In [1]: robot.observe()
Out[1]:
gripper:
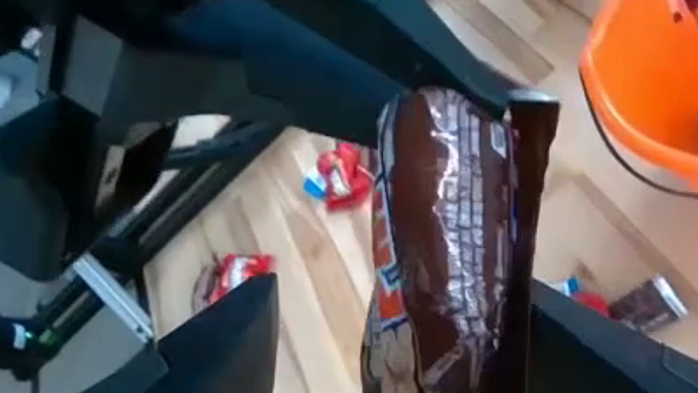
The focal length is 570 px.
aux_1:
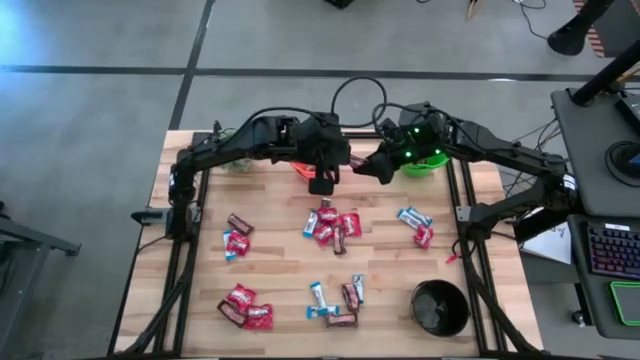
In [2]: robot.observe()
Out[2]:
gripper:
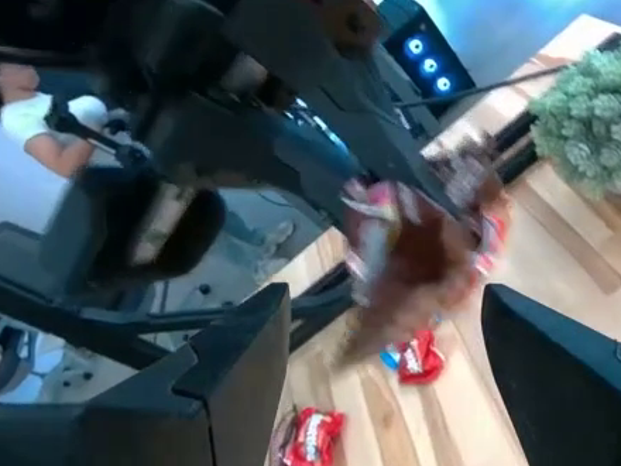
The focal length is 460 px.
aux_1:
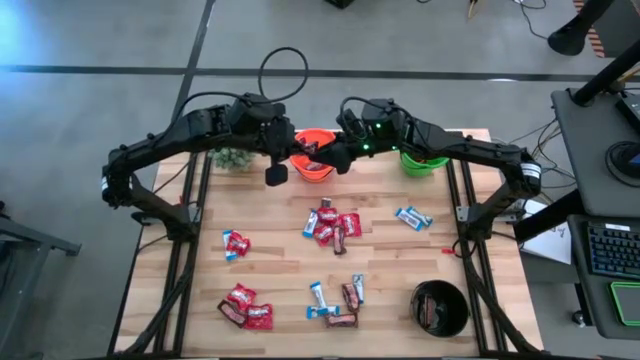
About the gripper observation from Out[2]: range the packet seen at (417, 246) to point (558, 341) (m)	0.040
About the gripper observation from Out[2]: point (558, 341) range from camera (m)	0.071
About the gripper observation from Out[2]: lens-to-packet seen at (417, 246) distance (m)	0.106
